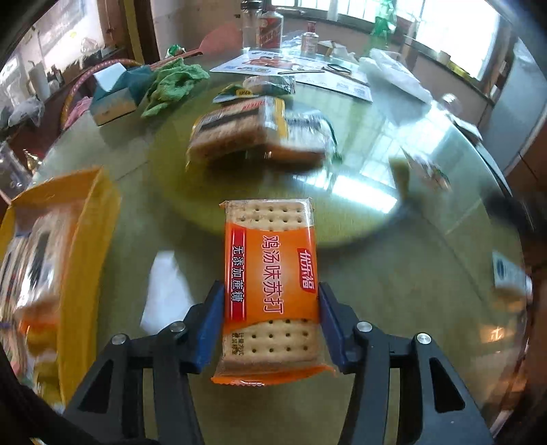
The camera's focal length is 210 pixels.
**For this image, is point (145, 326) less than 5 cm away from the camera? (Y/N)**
N.

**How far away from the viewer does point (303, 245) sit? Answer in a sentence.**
From the lens, point (303, 245) is about 12.2 cm away.

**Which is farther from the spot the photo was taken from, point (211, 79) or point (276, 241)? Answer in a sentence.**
As for point (211, 79) and point (276, 241), the farther away is point (211, 79).

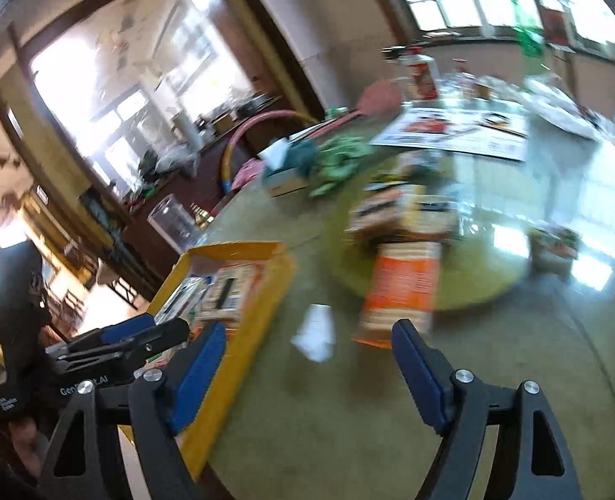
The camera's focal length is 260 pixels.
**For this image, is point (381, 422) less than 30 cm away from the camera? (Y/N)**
Y.

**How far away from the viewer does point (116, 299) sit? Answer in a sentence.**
From the lens, point (116, 299) is about 265.7 cm away.

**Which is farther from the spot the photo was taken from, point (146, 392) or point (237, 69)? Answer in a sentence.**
As for point (146, 392) and point (237, 69), the farther away is point (237, 69).

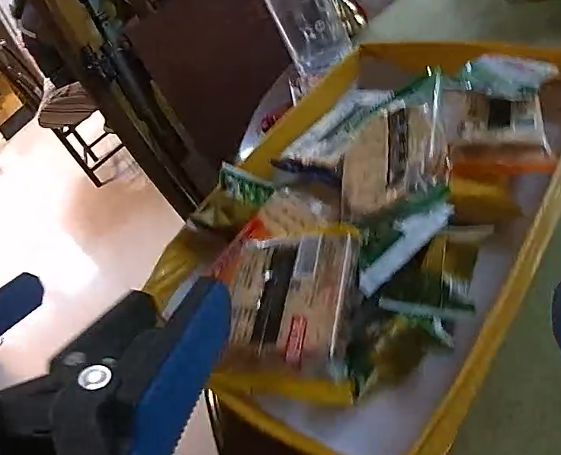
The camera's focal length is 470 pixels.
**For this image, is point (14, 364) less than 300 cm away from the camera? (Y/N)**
Y.

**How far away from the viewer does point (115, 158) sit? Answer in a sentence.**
From the lens, point (115, 158) is about 269.9 cm away.

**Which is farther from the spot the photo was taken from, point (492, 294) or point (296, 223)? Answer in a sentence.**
As for point (492, 294) and point (296, 223), the farther away is point (296, 223).

